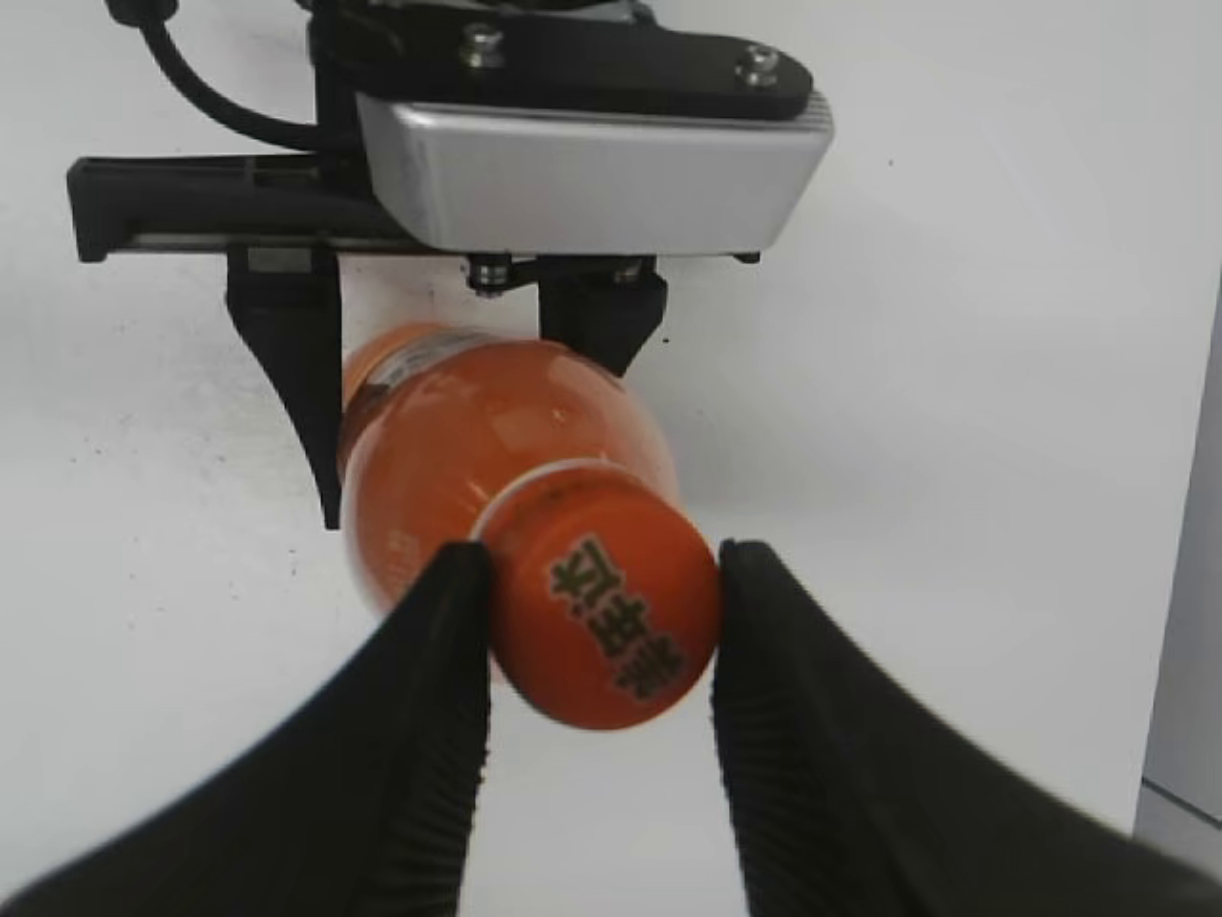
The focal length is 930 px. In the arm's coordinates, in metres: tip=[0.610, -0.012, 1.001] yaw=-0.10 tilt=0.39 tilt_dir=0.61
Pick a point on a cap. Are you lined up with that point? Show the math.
Cap: at (608, 616)
Where the gripper would land: (606, 620)
Gap right in the image ≈ -0.004 m
Gap up in the image ≈ 0.006 m
Image right, in the arm's axes = (cos(yaw), sin(yaw)) = (cos(-0.10), sin(-0.10)) = (0.995, -0.100)
Image up, in the arm's axes = (-sin(yaw), cos(yaw)) = (0.100, 0.995)
Move = gap right × image right + gap up × image up = -0.004 × (0.995, -0.100) + 0.006 × (0.100, 0.995) = (-0.003, 0.006) m
New position = tip + move = (0.610, -0.012) + (-0.003, 0.006) = (0.607, -0.006) m
Length of the move = √((-0.003)² + 0.006²) = 0.007 m
Lined up (within 0.02 m)? 0.007 < 0.02, so yes
